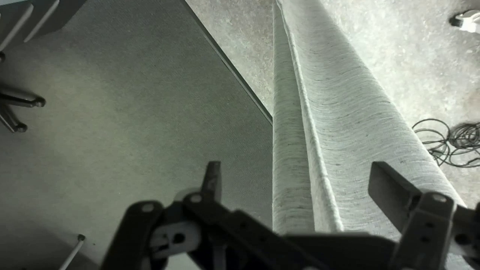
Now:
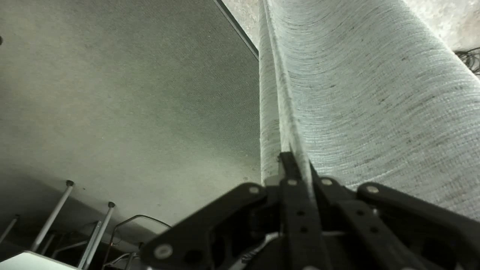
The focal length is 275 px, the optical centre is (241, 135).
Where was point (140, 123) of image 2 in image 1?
[157, 180]
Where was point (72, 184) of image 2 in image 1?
[84, 239]
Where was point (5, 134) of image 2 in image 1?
[29, 186]
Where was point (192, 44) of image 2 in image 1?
[212, 110]
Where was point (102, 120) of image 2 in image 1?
[121, 176]
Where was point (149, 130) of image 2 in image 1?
[164, 187]
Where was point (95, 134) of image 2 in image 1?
[113, 189]
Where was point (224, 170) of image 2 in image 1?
hidden
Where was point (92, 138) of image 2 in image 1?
[110, 193]
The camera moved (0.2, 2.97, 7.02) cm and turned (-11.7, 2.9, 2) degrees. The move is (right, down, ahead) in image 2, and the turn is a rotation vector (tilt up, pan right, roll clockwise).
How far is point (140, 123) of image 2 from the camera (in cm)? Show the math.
In image 1: (157, 180)
Lens distortion: small
Without the rotation = (157, 180) rotated by (11.7, -2.9, -2) degrees = (143, 127)
Parallax in y = 127 − 123 = 4 px, too small to triangulate
Depth by eye ≈ 210.2 cm
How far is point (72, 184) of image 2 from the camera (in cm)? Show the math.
In image 1: (84, 239)
Lens distortion: small
Without the rotation = (84, 239) rotated by (11.7, -2.9, -2) degrees = (77, 186)
Parallax in x = 77 − 72 = 5 px, too small to triangulate
Depth by eye ≈ 276.8 cm
